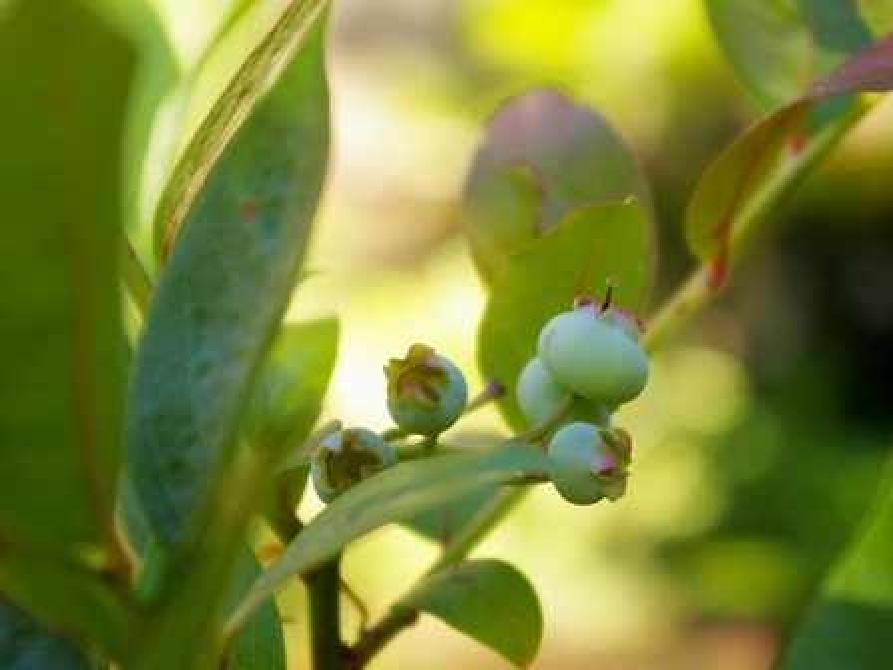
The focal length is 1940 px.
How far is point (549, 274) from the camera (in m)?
0.173
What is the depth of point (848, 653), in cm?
15.9
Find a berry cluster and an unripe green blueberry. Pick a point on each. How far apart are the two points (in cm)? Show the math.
Berry cluster: pixel (547, 395), depth ≈ 16.2 cm
Unripe green blueberry: pixel (596, 351), depth ≈ 15.5 cm
Offset across the image ≈ 0.5 cm
Depth offset = 16.2 − 15.5 = 0.7 cm
Straight-line distance = √(offset across the image² + depth offset²) = √(0.5² + 0.7²) = 0.9 cm
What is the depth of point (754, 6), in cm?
20.9
